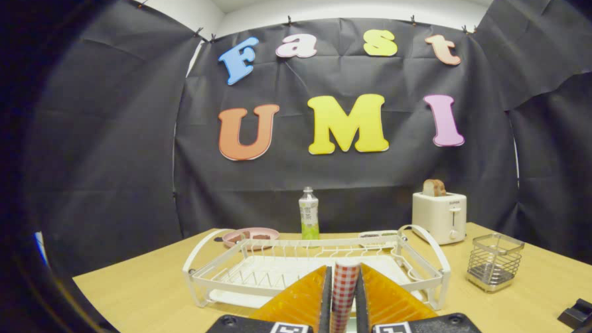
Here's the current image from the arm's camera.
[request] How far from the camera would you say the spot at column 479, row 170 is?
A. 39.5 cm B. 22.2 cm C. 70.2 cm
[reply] C
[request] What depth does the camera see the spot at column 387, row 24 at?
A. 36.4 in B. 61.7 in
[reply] A
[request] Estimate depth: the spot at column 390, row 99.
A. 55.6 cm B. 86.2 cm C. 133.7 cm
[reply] B
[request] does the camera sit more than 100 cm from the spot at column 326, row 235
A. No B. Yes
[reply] A
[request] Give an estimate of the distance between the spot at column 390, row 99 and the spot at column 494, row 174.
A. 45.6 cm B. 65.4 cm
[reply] B
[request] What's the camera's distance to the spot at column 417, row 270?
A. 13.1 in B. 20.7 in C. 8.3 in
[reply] A
